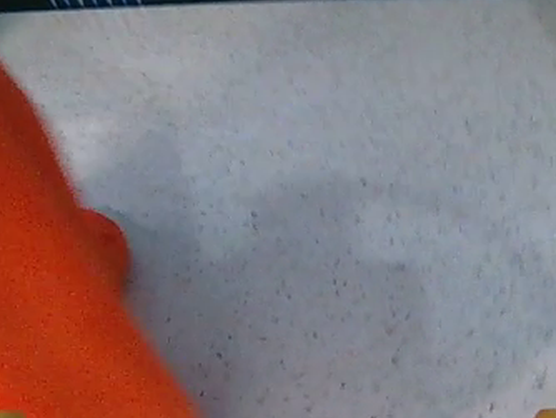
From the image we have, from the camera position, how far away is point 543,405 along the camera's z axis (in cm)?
32.6

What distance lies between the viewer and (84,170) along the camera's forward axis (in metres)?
0.518

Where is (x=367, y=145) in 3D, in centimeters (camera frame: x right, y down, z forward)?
(6.3, -4.5, 46.6)

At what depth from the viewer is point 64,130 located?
1.831 ft

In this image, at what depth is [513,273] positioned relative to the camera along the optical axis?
376mm

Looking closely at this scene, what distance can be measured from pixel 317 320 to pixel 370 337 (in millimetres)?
34

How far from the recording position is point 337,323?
0.381 metres

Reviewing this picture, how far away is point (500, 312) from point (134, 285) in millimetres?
230

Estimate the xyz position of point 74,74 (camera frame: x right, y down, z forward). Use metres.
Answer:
(-0.192, -0.127, 0.611)

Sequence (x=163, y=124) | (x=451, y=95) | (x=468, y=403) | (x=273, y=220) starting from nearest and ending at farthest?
(x=468, y=403) → (x=273, y=220) → (x=451, y=95) → (x=163, y=124)

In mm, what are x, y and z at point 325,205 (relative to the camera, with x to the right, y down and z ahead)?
(32, -2, 439)

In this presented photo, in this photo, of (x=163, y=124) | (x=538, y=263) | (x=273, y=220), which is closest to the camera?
(x=538, y=263)

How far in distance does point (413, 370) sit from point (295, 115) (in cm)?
22.8

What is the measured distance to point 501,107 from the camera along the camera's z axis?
18.15 inches

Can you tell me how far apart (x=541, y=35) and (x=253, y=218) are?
0.265 metres

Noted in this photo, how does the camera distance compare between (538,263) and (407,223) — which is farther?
(407,223)

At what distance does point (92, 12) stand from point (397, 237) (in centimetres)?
44.2

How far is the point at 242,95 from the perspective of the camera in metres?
0.534

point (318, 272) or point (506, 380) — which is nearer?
point (506, 380)

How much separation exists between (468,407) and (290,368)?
98mm

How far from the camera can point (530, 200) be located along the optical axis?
406 mm

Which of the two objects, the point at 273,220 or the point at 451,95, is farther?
the point at 451,95

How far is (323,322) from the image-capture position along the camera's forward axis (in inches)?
15.10
